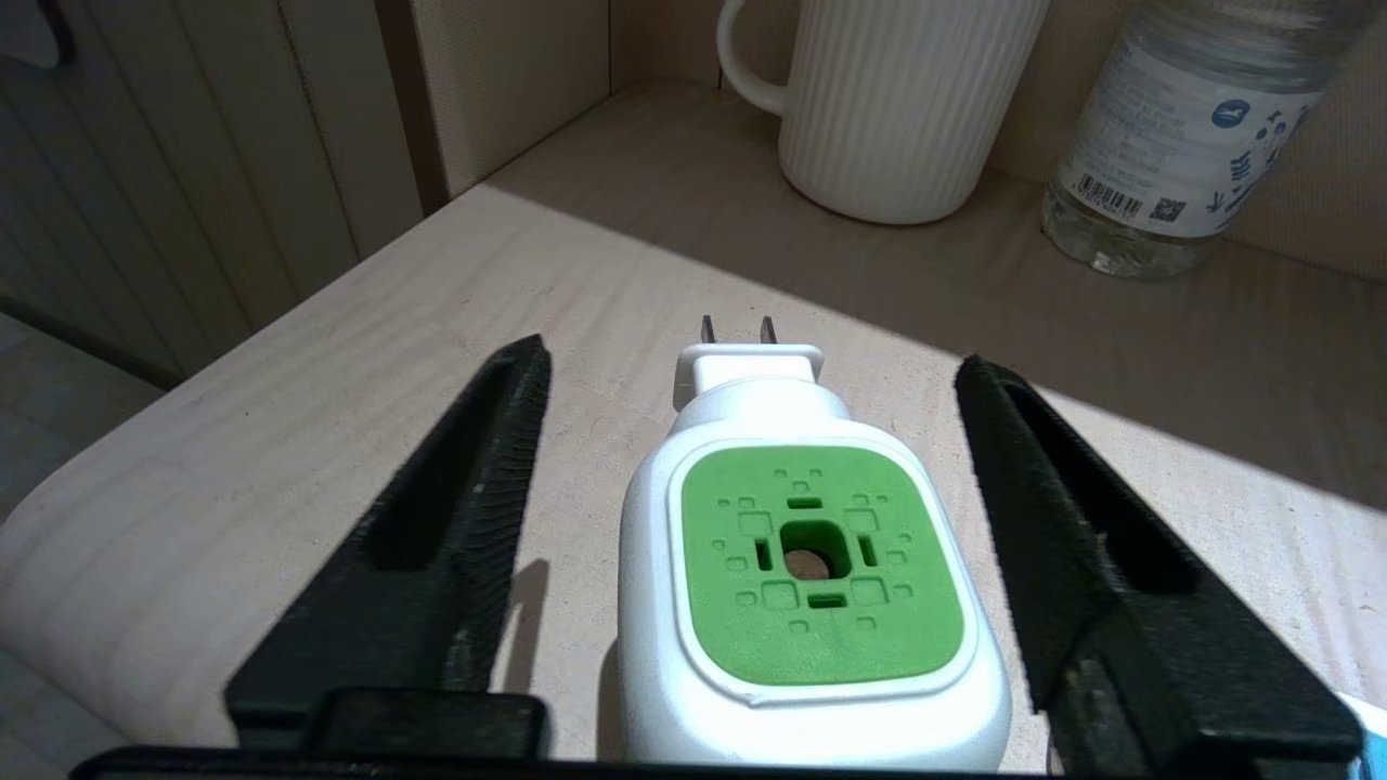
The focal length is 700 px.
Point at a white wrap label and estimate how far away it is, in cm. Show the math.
Location: (1177, 130)
Opposite edges: (1089, 100), (1261, 175)
Span in the image = √((1261 − 1089)² + (175 − 100)²) = 188 px
Actual span ≈ 6.5 cm
Depth = focal length × actual span ÷ span in the image = 700 × 6.5 ÷ 188 = 24.2 cm
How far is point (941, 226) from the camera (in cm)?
30.6
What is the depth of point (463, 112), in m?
0.277
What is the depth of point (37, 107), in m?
0.813
